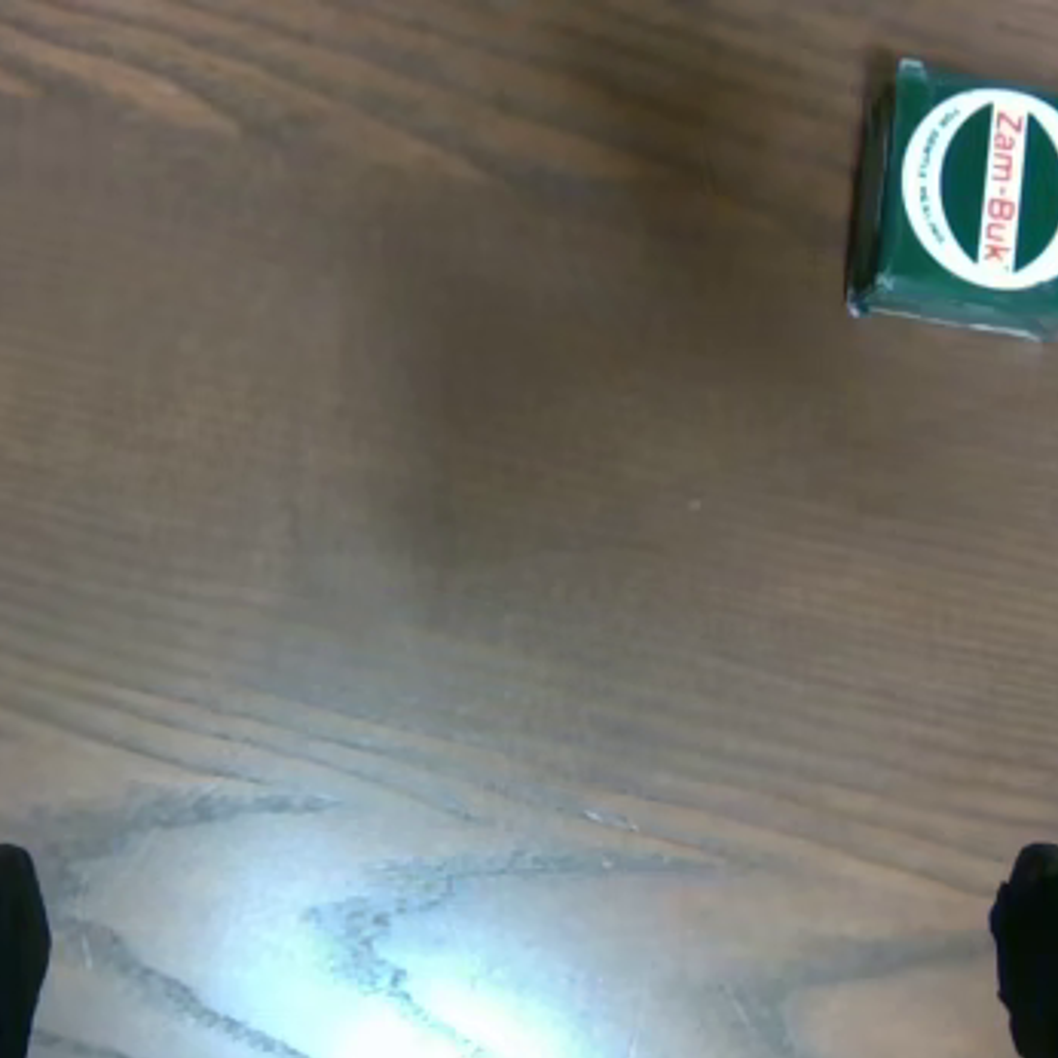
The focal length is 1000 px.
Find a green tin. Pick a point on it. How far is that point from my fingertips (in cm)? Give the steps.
Where the fingertips would meet: pixel (503, 904), depth ≈ 9.5 cm
Green tin: pixel (983, 181), depth ≈ 26.5 cm
Forward = object depth − fingertip depth = 26.5 − 9.5 = 17.0 cm
Right of the fingertips ≈ 12.7 cm
Down from the fingertips ≈ -13.4 cm
Straight-line distance = √(forward² + right² + down²) = √(17.0² + 12.7² + (-13.4)²) = 25.1 cm
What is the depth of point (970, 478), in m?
0.29
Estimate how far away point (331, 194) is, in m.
0.29
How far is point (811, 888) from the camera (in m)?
0.28
